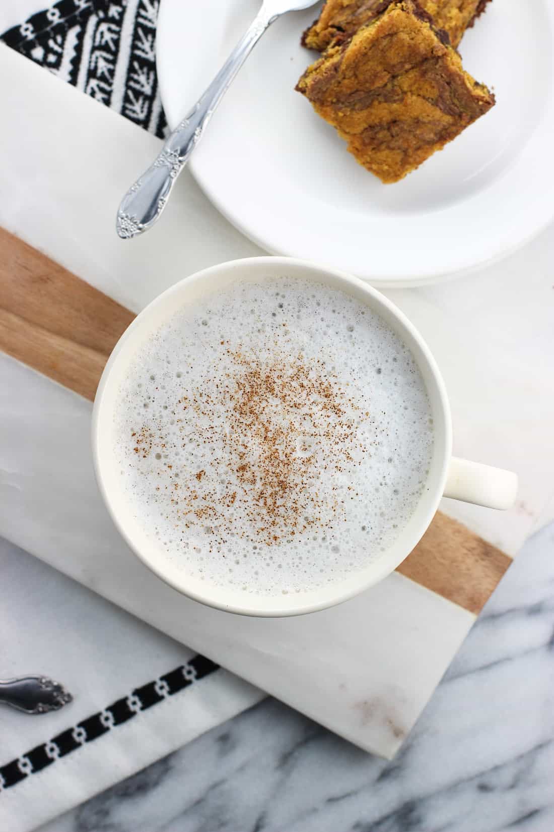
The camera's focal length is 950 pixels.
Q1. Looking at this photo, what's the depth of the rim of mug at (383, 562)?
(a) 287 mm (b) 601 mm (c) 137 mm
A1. a

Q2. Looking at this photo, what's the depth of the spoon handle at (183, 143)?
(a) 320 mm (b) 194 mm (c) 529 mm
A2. a

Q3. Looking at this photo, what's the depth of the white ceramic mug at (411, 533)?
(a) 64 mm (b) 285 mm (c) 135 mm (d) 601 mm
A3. b

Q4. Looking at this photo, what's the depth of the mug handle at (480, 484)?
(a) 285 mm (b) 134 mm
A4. a

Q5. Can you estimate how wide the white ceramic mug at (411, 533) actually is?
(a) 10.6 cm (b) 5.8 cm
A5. a

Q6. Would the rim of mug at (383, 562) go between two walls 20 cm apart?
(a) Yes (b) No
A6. a

